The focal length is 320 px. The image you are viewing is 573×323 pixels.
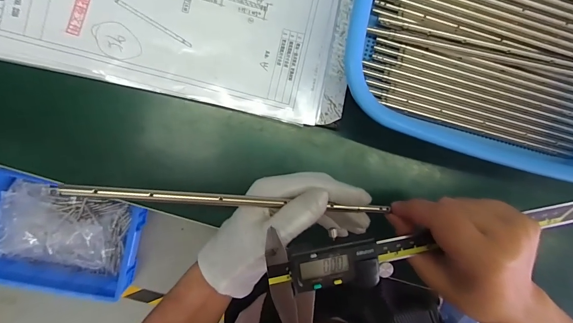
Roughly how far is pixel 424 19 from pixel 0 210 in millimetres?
1047

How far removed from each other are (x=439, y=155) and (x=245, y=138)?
18.6 cm

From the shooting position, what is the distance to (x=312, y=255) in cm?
20.3

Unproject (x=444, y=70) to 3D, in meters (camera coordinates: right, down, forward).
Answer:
(0.152, -0.087, 0.303)

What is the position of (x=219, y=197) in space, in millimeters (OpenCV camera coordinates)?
(-46, 25, 224)

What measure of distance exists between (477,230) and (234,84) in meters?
0.218

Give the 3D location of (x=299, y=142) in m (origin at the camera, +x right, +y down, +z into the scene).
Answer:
(0.013, -0.017, 0.301)

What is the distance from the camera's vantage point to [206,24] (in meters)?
0.284

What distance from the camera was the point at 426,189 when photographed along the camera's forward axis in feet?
1.042

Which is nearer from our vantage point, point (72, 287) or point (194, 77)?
point (194, 77)

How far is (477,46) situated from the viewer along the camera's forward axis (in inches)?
11.70

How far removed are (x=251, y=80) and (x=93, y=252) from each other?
0.875 metres

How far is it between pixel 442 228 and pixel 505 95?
18.9 cm

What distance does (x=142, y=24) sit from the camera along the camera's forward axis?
0.922 feet

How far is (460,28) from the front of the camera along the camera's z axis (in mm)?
297

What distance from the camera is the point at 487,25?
295mm

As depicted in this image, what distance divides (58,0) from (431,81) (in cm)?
33.1

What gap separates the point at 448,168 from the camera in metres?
0.311

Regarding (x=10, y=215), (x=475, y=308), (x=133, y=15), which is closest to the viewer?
(x=475, y=308)

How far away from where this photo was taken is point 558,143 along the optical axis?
304 mm

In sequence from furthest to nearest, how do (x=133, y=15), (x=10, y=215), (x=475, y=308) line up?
(x=10, y=215) > (x=133, y=15) > (x=475, y=308)

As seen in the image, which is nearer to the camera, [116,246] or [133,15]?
[133,15]
